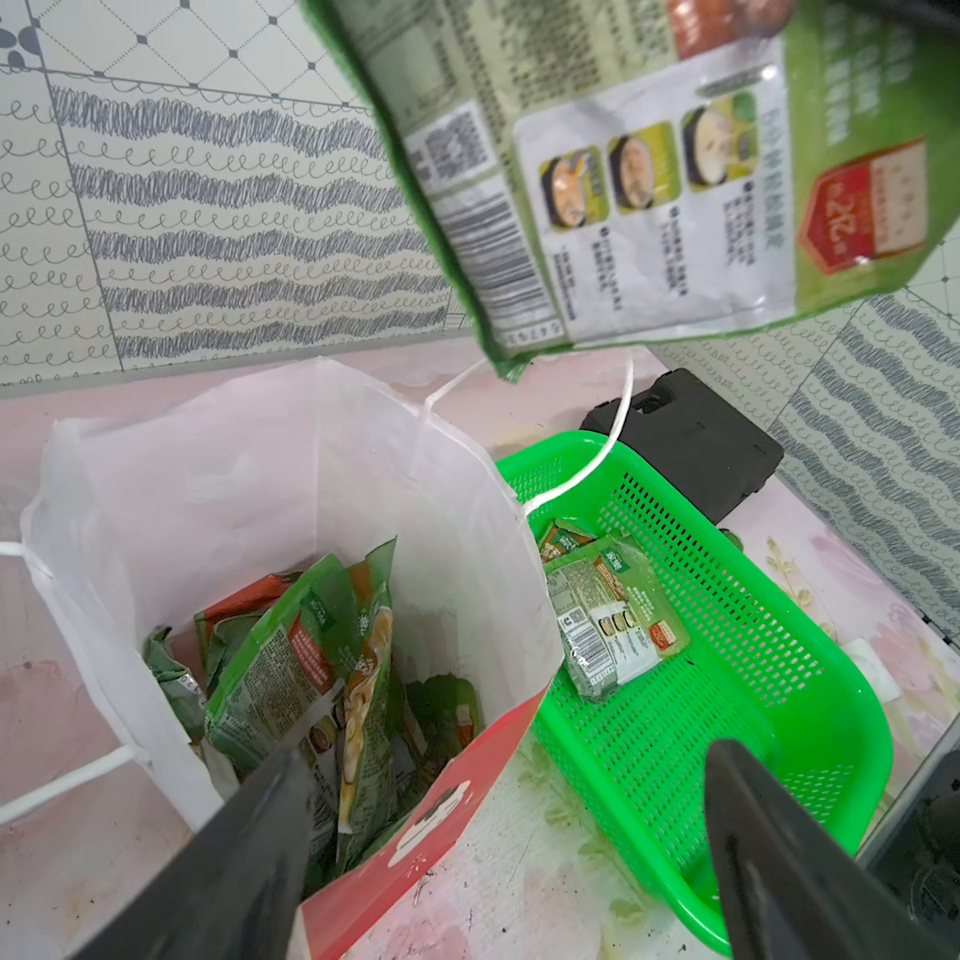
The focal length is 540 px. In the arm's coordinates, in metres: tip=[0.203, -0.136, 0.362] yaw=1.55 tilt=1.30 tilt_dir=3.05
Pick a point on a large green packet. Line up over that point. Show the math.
Large green packet: at (665, 166)
Spot straight below the gripper: below the image
Gap right in the image: about 0.024 m
Gap up in the image: about 0.108 m
Image right, in the arm's axes = (cos(yaw), sin(yaw)) = (cos(1.55), sin(1.55)) = (0.021, 1.000)
Image up, in the arm's axes = (-sin(yaw), cos(yaw)) = (-1.000, 0.021)
Move = gap right * image right + gap up * image up = 0.024 * (0.021, 1.000) + 0.108 * (-1.000, 0.021) = (-0.107, 0.026) m
Goal = tip + move = (0.203, -0.136) + (-0.107, 0.026) = (0.096, -0.110) m
Length of the move = sqrt((-0.107)^2 + 0.026^2) = 0.110 m
Already lined up (within 0.02 m)? 0.110 >= 0.02, so no
